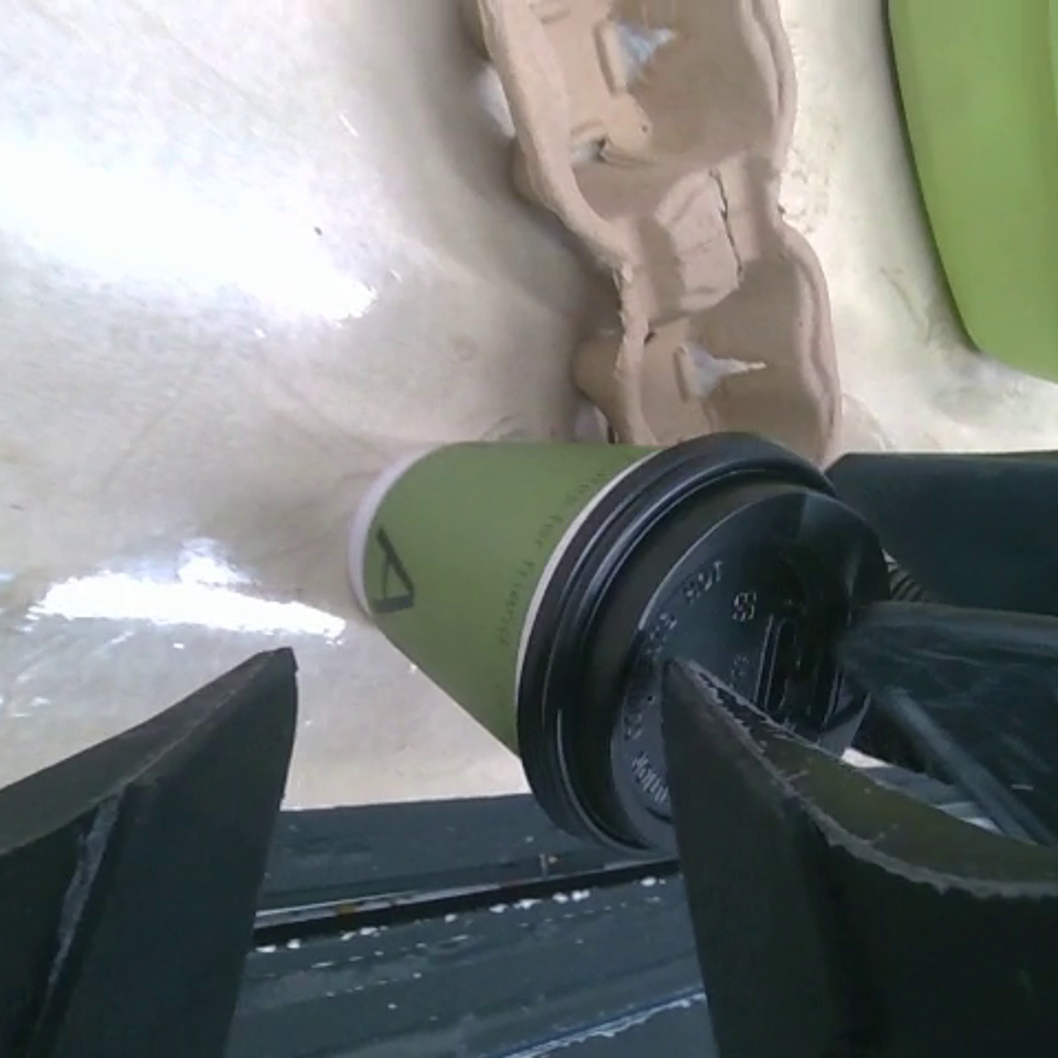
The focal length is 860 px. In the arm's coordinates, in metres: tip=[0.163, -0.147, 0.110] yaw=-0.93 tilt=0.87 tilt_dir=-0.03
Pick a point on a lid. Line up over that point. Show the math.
Lid: at (730, 640)
Where the gripper would land: (259, 563)
Error right in the picture ≈ 0.051 m
Error up in the picture ≈ 0.001 m
Picture right, in the arm's axes = (cos(yaw), sin(yaw)) = (cos(-0.93), sin(-0.93)) = (0.598, -0.802)
Picture up, in the arm's axes = (-sin(yaw), cos(yaw)) = (0.802, 0.598)
Move = error right · picture right + error up · picture up = 0.051 · (0.598, -0.802) + 0.001 · (0.802, 0.598) = (0.031, -0.040) m
Goal = tip + move = (0.163, -0.147) + (0.031, -0.040) = (0.194, -0.187) m
Length of the move = √(0.031² + (-0.040)²) = 0.051 m
Already lined up (within 0.02 m)? 0.051 ≥ 0.02, so no
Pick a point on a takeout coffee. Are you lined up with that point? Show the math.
Takeout coffee: at (477, 583)
Where the gripper would land: (259, 563)
Error right in the picture ≈ 0.020 m
Error up in the picture ≈ 0.007 m (measured parallel to the ground, though from here the point appears below the landing spot)
Picture right, in the arm's axes = (cos(yaw), sin(yaw)) = (cos(-0.93), sin(-0.93)) = (0.598, -0.802)
Picture up, in the arm's axes = (-sin(yaw), cos(yaw)) = (0.802, 0.598)
Move = error right · picture right + error up · picture up = 0.020 · (0.598, -0.802) + 0.007 · (0.802, 0.598) = (0.018, -0.012) m
Goal = tip + move = (0.163, -0.147) + (0.018, -0.012) = (0.181, -0.159) m
Length of the move = √(0.018² + (-0.012)²) = 0.022 m
Lined up (within 0.02 m)? 0.022 ≥ 0.02, so no
